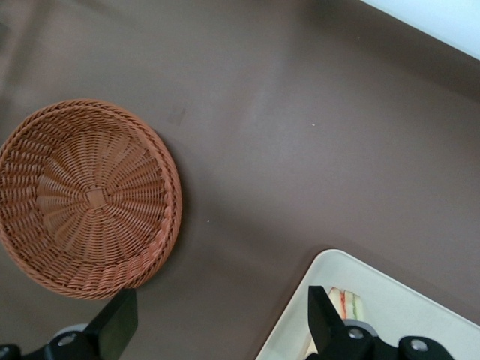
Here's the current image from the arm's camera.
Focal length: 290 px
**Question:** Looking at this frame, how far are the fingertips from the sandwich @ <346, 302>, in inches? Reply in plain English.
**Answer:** The distance from the fingertips to the sandwich @ <346, 302> is 14 inches.

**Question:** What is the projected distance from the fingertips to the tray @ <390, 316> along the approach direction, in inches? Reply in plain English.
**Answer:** Along the gripper's pointing direction, the tray @ <390, 316> lies ahead of the fingertips by 10 inches.

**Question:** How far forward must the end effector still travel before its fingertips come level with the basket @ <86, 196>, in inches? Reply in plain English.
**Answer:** Only counting the approach direction, the basket @ <86, 196> is forward of the fingertip plane by 12 inches.

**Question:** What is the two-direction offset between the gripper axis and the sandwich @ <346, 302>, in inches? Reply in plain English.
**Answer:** To center the sandwich @ <346, 302> on the tool axis, the gripper moves 7 inches to the right and 7 inches down.

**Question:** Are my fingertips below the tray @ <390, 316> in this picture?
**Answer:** No.

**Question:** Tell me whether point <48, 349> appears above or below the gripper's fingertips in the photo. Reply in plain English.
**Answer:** Point <48, 349> appears below the gripper's fingertips in the photo.

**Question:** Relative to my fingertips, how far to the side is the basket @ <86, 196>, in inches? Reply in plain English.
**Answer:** In the left-right direction, the basket @ <86, 196> is displaced from the claw by 9 inches to the left.

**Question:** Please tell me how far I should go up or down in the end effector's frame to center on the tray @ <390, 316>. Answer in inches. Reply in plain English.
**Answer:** The TCP, moving up or down in the gripper frame to center on the tray @ <390, 316>, needs to go 8 inches down.

